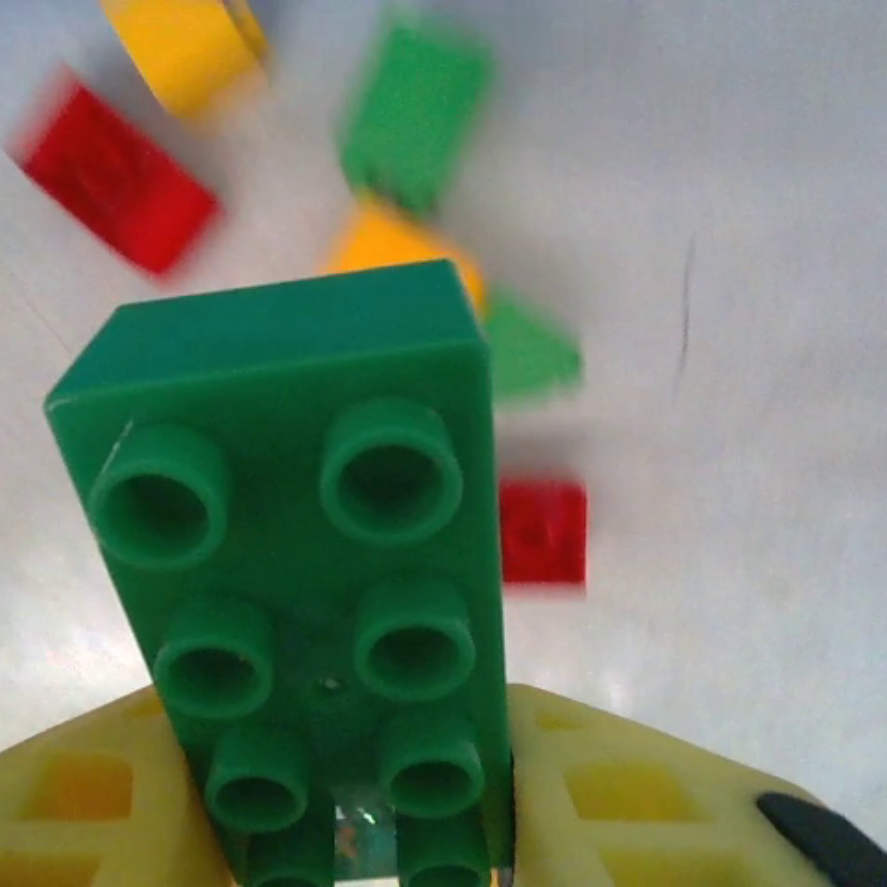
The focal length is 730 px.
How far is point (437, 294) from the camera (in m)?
0.062
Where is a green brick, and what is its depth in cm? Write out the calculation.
Location: (303, 536)
Edge pixels: (119, 596), (499, 572)
Span in the image = √((499 - 119)² + (596 - 572)²) = 381 px
Physical span ≈ 3.3 cm
Distance = focal length · physical span / span in the image = 730 · 3.3 / 381 = 6.3 cm
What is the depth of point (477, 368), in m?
0.054
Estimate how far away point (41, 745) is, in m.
0.072
